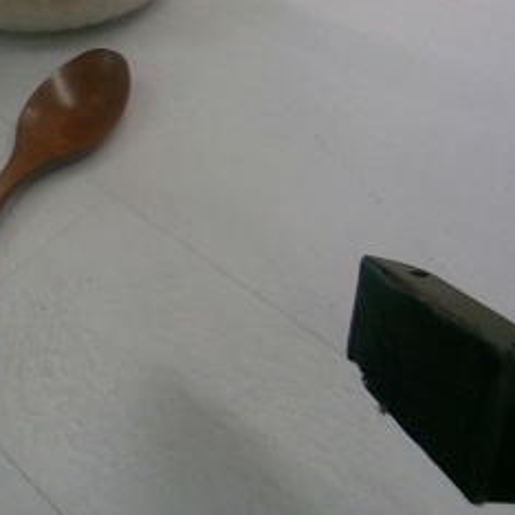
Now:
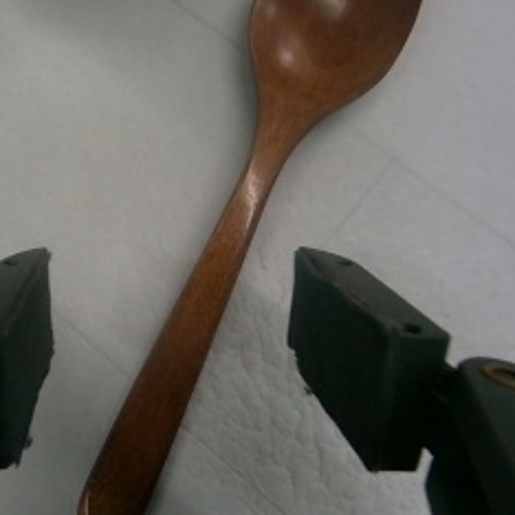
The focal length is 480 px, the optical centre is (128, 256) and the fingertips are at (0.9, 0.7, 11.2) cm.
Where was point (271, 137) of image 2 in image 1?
[11, 167]
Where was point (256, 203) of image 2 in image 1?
out of view
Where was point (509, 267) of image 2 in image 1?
[182, 258]
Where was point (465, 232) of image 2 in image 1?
[153, 236]
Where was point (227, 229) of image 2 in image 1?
out of view
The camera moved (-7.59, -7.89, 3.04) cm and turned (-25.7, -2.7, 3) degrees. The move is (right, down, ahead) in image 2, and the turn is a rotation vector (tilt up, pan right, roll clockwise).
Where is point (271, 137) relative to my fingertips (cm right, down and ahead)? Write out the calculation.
Same point in image 1: (11, 167)
Lens distortion: small
Without the rotation = (11, 167) rotated by (25.7, 2.7, -3) degrees = (1, -85)
Shift in x = 1 − 271 = -270 px
Pixels from centre = 1 − 128 = -127 px
Depth = (focal length × move right − pixels from centre × move ahead) / shift = (480 × (-7.59) − (-127) × 3.04) / (-270) = (-3643.2 − (-386.08)) / (-270) = -3257.12 / (-270) = 12.1 cm
Right of the camera = (x − centre x) × depth / focal length = (271 − 128) × 12.1 / 480 = 3.6 cm
Down from the camera = (y − centre y) × depth / focal length = (137 − 256) × 12.1 / 480 = -3.0 cm
From the fingertips = (right, down, depth) − fingertips = (3.6, -3.0, 12.1) − (0.9, 0.7, 11.2) = (2.7, -3.7, 0.9) cm
Would closing now pinch that exact spot? no
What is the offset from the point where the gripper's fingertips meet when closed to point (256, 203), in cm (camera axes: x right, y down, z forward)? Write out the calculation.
Same point in image 1: out of view, so can't triangulate
Estimated depth ≈ 12.5 cm
Right of the camera = (x − centre x) × depth / focal length = (256 − 128) × 12.5 / 480 = 3.3 cm
Down from the camera = (y − centre y) × depth / focal length = (203 − 256) × 12.5 / 480 = -1.4 cm
From the fingertips = (right, down, depth) − fingertips = (3.3, -1.4, 12.5) − (0.9, 0.7, 11.2) = (2.4, -2.1, 1.3) cm
Would closing now pinch that exact spot? no
